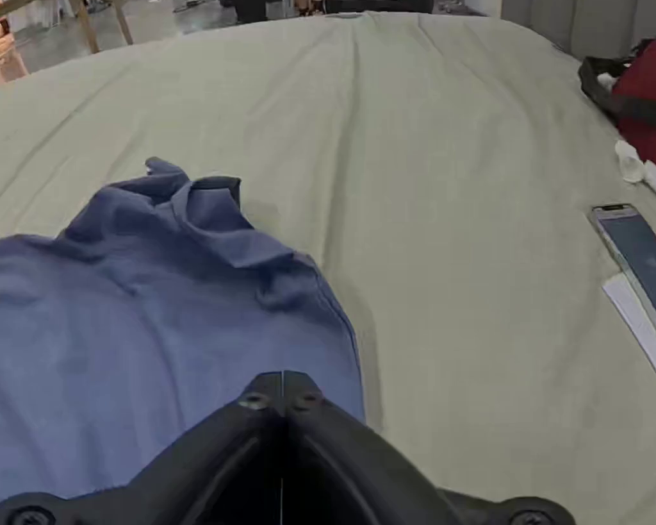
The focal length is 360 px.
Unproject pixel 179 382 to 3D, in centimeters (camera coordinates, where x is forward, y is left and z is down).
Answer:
(18.7, 8.1, 6.9)

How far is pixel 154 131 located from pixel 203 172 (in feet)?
0.46

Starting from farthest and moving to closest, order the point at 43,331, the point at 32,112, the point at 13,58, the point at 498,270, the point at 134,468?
the point at 13,58 > the point at 32,112 > the point at 498,270 > the point at 43,331 > the point at 134,468

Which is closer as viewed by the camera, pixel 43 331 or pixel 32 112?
pixel 43 331

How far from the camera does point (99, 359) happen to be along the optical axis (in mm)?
192

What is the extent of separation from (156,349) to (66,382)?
0.212 ft

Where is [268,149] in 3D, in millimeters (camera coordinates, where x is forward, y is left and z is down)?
(363, 61, -118)

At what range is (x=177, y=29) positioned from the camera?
262.1 cm

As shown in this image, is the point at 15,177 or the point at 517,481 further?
the point at 15,177

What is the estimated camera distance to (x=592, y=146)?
0.36m

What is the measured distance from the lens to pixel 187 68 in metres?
0.56

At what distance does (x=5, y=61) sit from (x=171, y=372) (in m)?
6.22

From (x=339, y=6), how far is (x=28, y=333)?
7.727ft

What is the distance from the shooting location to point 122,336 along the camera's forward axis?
208mm

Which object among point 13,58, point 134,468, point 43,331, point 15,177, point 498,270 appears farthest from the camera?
point 13,58

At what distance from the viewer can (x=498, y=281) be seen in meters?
0.25

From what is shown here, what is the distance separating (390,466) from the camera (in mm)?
71

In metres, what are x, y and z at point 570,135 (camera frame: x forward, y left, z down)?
(0.379, -0.311, -0.148)

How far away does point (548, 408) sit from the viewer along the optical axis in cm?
19.0

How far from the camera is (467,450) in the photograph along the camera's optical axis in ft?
0.59

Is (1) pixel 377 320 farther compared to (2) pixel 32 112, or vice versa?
(2) pixel 32 112

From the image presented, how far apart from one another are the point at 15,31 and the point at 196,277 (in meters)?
7.84

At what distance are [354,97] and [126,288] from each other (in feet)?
1.18
